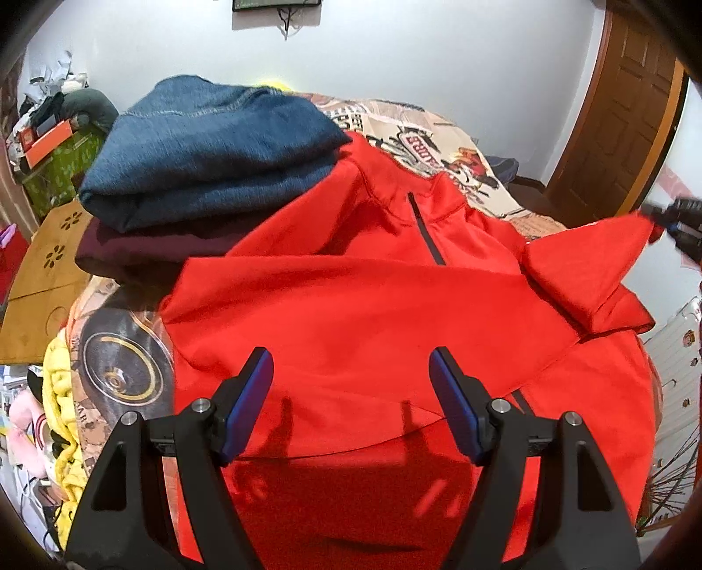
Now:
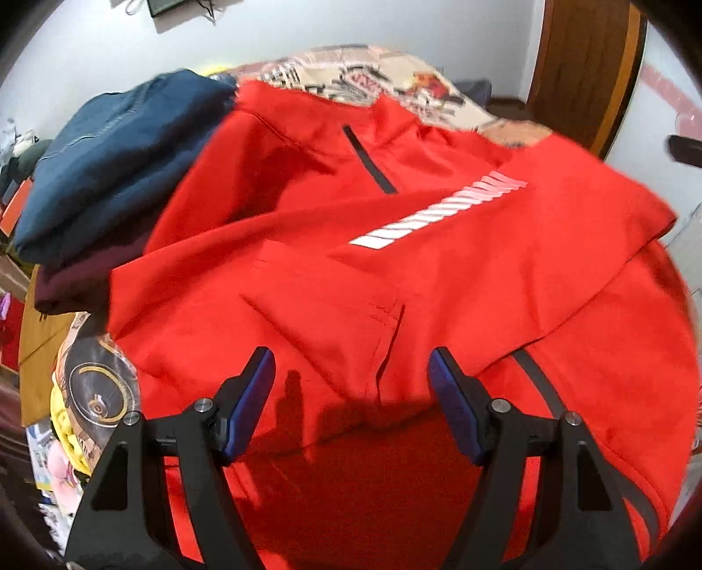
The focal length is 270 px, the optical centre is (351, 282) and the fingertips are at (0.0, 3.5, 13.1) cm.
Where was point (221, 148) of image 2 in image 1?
[329, 189]
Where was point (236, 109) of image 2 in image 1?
[345, 157]
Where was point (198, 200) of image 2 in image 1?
[296, 226]
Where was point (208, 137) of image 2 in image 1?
[320, 176]
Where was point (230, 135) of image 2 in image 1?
[338, 180]
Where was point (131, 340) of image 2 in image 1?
[185, 328]
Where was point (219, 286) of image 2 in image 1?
[290, 305]
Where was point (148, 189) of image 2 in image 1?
[252, 197]
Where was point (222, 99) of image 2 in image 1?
[339, 145]
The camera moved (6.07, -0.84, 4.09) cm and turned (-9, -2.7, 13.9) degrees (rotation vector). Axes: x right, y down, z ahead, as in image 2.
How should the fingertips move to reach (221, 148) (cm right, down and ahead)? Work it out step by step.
Match in image 1: (329, 189)
Lens distortion: too large to triangulate
Depth by eye ≈ 15.9 cm
Right of the camera ≈ -9.2 cm
Down from the camera ≈ -9.5 cm
From the fingertips = (right, down, depth) − fingertips = (-9.2, -9.5, 15.9) − (0.0, 3.5, 13.1) = (-9.2, -13.0, 2.8) cm
Between the fingers? no
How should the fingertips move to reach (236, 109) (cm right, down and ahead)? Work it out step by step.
Match in image 1: (345, 157)
Lens distortion: too large to triangulate
Depth by eye ≈ 16.1 cm
Right of the camera ≈ -8.8 cm
Down from the camera ≈ -13.2 cm
From the fingertips = (right, down, depth) − fingertips = (-8.8, -13.2, 16.1) − (0.0, 3.5, 13.1) = (-8.8, -16.7, 3.0) cm
Between the fingers? no
